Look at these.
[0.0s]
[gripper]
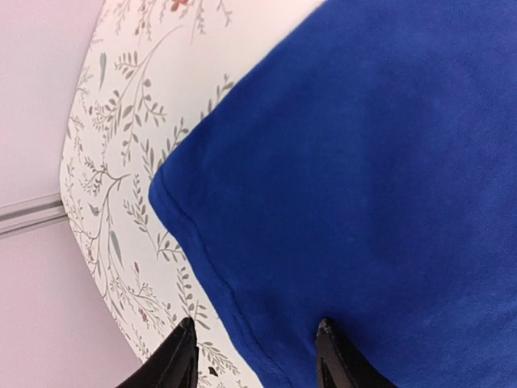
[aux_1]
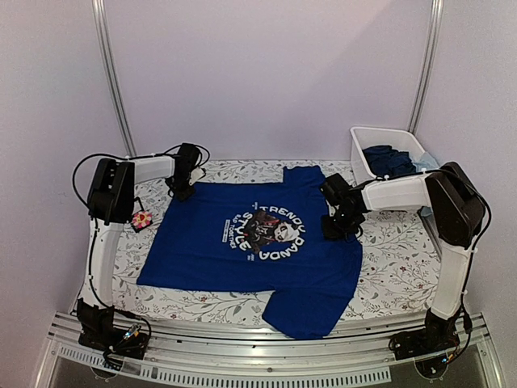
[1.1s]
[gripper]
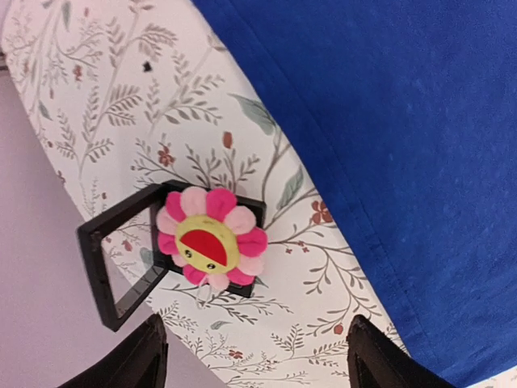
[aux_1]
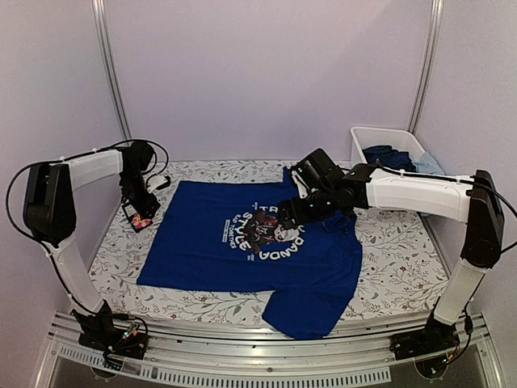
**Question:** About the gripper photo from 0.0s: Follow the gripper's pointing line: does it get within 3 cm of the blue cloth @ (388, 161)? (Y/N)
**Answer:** N

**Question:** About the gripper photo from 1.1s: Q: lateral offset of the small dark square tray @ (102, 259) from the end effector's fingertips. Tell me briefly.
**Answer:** 7.6 cm to the left to line up with the small dark square tray @ (102, 259).

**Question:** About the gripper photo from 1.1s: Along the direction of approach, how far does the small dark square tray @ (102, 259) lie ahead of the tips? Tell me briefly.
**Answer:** Estimated 3.0 cm.

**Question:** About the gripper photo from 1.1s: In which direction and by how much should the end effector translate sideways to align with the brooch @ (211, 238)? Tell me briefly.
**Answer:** Just about 2.5 cm to the left.

